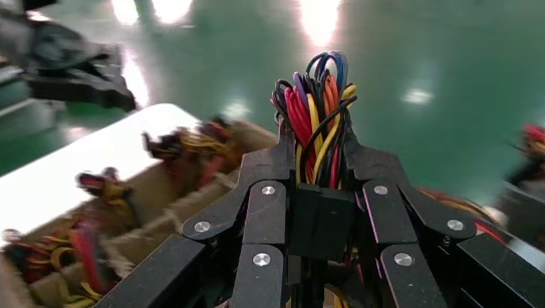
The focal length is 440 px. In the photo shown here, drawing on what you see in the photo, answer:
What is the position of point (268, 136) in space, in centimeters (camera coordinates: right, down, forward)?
(-0.6, -2.8, 69.8)

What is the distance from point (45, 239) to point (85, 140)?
800 mm

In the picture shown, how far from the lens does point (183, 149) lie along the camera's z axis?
0.677 metres

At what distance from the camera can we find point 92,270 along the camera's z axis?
0.539 meters

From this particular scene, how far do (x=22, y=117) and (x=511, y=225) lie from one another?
3540 millimetres

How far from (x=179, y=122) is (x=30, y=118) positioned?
96.57 inches

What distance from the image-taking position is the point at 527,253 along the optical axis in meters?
0.414

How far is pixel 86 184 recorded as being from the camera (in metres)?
0.583

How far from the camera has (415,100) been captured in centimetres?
271.0

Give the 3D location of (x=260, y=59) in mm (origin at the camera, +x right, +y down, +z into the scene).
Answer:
(-97, -782, 3586)

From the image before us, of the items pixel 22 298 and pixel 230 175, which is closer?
pixel 22 298

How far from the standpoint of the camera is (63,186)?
114.3cm

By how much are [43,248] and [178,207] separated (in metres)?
0.175

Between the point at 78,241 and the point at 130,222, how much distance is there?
0.384ft

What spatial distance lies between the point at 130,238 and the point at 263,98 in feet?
8.265

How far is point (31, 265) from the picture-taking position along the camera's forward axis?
56.8 cm

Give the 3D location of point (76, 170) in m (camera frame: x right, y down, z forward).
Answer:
(-0.530, 0.042, 1.204)

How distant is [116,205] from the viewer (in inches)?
24.80

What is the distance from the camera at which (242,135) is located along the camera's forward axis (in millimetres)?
732
